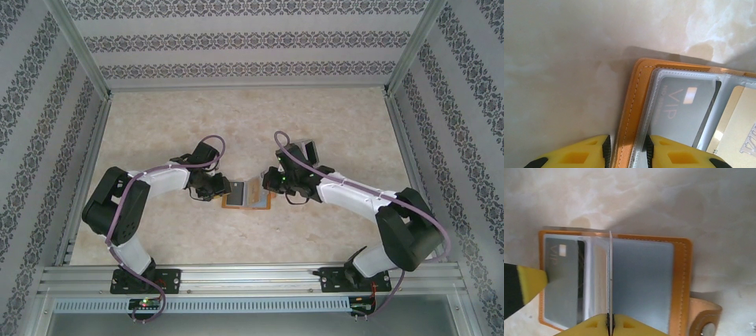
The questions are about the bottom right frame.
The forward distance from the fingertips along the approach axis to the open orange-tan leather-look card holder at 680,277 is 0.050 m.
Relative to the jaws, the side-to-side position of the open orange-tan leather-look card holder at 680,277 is 0.048 m right.
